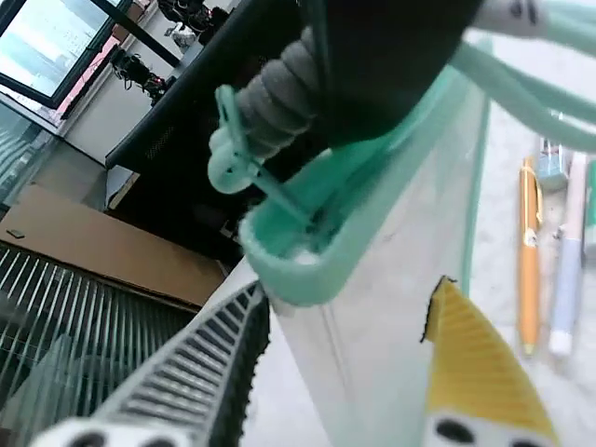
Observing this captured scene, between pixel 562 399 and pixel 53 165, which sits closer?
pixel 562 399

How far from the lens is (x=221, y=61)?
504 mm

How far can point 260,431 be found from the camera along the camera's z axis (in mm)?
368

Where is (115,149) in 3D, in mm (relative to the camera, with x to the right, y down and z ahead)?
(-234, -97, 540)

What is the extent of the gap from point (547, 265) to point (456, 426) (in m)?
0.228

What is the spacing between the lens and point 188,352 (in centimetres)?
9.6

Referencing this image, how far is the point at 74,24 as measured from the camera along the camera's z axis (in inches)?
73.51

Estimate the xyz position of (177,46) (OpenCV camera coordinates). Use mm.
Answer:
(-473, -698, 1647)

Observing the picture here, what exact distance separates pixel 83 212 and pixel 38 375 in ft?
2.160

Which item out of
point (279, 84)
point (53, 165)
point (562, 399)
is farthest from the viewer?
point (53, 165)

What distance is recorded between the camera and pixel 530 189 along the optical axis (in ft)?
0.975

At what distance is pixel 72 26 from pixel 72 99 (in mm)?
319

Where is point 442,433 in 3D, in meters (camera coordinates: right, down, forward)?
(0.026, 0.038, 0.077)

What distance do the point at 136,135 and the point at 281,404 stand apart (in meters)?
0.361

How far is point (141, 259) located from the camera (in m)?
1.260

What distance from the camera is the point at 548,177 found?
0.293 meters

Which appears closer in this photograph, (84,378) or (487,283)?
(487,283)

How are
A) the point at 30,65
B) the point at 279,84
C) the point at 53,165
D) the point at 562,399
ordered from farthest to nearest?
the point at 30,65, the point at 53,165, the point at 562,399, the point at 279,84

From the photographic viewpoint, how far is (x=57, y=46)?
6.114 ft

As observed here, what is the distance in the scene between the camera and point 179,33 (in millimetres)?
1446

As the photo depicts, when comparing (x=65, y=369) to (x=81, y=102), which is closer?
(x=65, y=369)

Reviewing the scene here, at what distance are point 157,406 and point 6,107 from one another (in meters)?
2.050

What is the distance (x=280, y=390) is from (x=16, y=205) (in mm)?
1024
